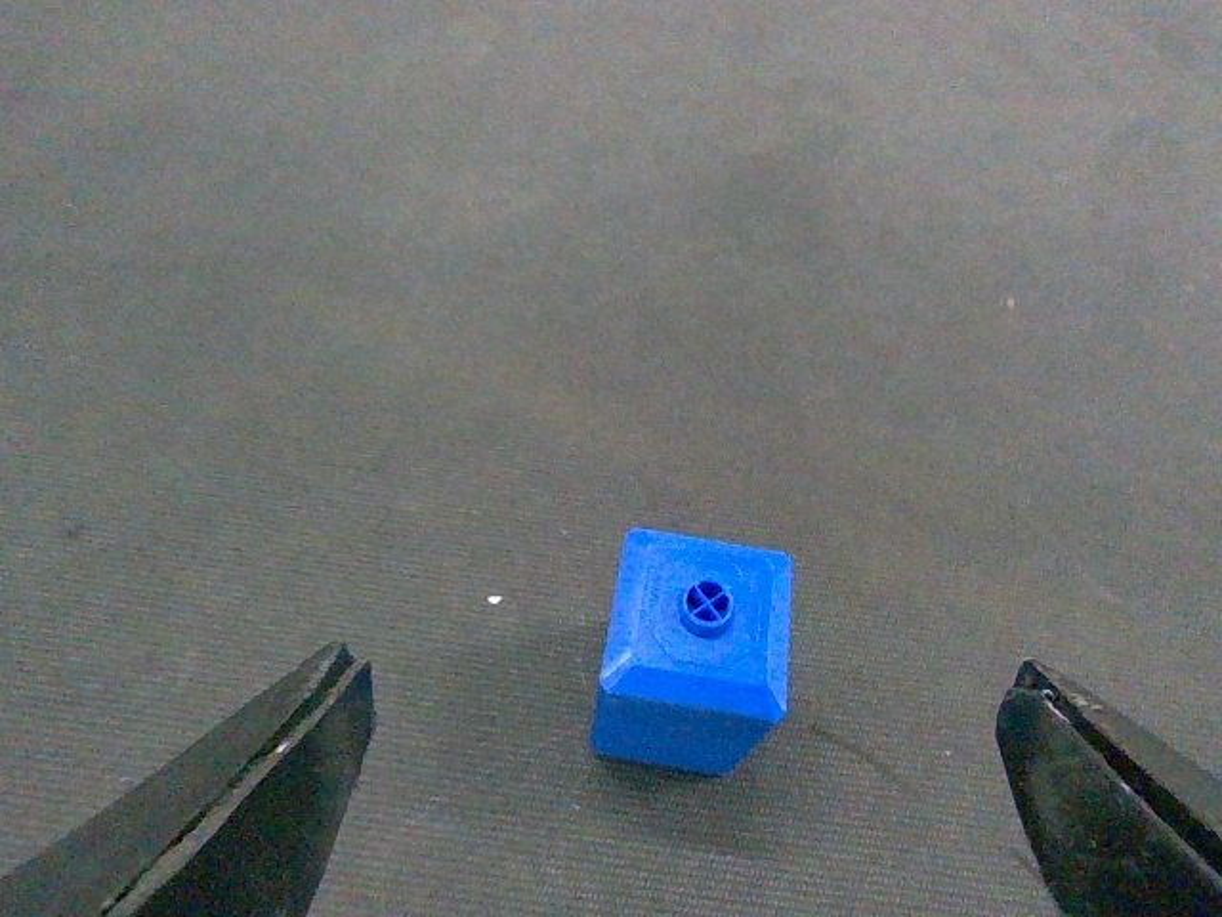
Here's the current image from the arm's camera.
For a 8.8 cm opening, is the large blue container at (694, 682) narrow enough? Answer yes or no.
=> Yes
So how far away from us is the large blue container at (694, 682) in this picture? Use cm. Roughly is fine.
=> 18 cm
